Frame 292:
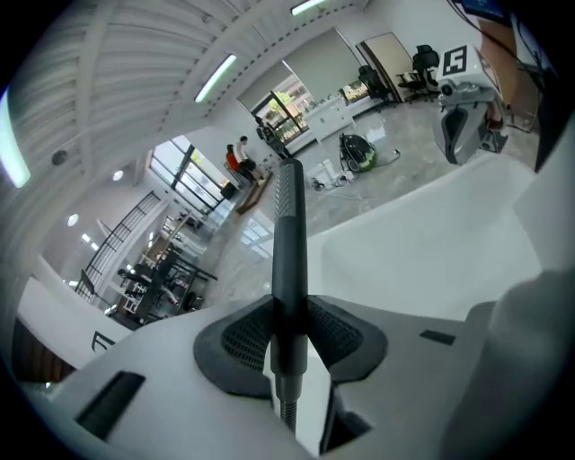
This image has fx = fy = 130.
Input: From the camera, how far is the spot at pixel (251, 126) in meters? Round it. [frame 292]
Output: 3.7 m
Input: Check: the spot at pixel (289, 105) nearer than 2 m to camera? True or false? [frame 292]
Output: false
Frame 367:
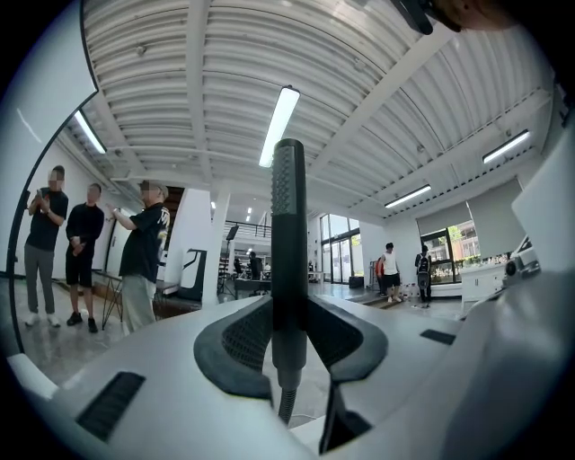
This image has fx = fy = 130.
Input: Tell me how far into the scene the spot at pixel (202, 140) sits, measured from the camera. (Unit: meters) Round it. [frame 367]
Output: 1.7 m
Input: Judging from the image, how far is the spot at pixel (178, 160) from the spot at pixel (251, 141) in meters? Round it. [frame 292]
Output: 3.5 m
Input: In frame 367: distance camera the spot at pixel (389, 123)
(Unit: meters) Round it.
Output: 1.3 m
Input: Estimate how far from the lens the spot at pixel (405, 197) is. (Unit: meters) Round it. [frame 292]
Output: 0.3 m
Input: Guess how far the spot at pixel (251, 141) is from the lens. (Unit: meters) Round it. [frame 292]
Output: 4.0 m
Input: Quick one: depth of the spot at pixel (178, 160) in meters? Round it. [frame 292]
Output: 4.4 m
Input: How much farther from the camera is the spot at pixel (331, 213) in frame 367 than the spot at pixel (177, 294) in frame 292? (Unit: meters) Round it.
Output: 2.1 m
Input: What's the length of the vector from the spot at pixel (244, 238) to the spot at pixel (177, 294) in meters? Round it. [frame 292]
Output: 1.5 m
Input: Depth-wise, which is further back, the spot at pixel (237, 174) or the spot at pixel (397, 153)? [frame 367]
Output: the spot at pixel (237, 174)
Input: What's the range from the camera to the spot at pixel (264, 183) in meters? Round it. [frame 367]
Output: 3.0 m
